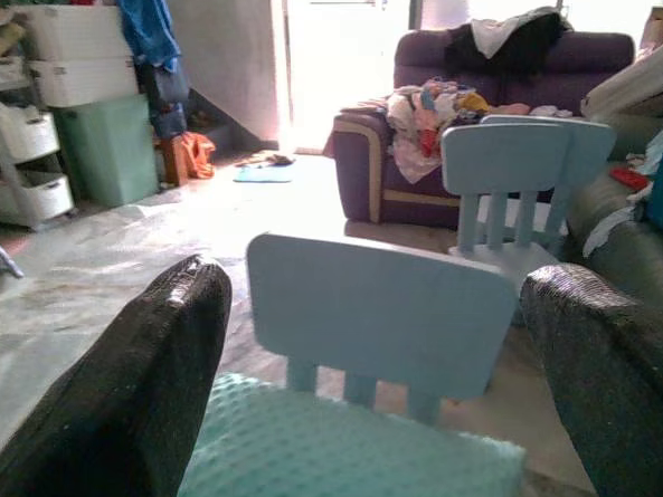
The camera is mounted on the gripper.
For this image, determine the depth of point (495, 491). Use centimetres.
49.5 cm
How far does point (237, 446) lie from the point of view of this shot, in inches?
21.3 in
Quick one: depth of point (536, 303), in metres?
0.097 m
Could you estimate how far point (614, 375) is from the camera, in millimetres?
69 mm
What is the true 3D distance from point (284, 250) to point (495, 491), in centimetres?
38.7 cm
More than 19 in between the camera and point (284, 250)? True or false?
true
